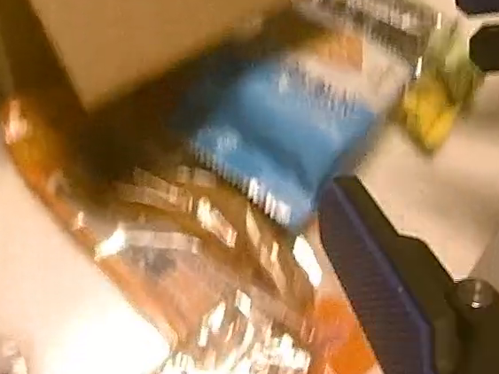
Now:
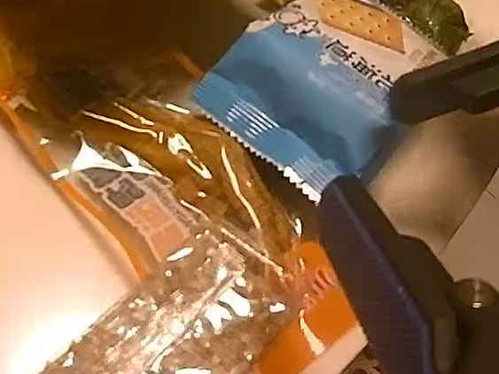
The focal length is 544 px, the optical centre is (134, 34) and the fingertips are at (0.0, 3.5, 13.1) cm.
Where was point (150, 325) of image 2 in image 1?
out of view
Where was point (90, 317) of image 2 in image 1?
out of view
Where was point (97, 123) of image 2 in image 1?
[130, 199]
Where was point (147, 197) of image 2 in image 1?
[179, 266]
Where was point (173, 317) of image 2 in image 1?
[207, 373]
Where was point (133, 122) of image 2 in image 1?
[163, 192]
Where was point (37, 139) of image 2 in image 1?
[76, 217]
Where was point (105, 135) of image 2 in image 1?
[138, 209]
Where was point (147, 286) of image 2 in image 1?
[184, 348]
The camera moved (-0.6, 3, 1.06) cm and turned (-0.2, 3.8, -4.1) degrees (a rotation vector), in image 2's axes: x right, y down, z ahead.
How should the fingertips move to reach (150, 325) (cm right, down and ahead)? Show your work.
Match in image 1: out of view, so can't triangulate
Estimated depth ≈ 14.1 cm
Right of the camera ≈ 0.4 cm
Down from the camera ≈ 8.4 cm
From the fingertips = (right, down, depth) - fingertips = (0.4, 8.4, 14.1) - (0.0, 3.5, 13.1) = (0.4, 4.9, 1.0) cm
Between the fingers? no
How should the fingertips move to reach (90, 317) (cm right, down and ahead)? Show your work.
Match in image 1: out of view, so can't triangulate
Estimated depth ≈ 15.7 cm
Right of the camera ≈ -1.4 cm
Down from the camera ≈ 9.1 cm
From the fingertips = (right, down, depth) - fingertips = (-1.4, 9.1, 15.7) - (0.0, 3.5, 13.1) = (-1.4, 5.6, 2.6) cm
Between the fingers? no
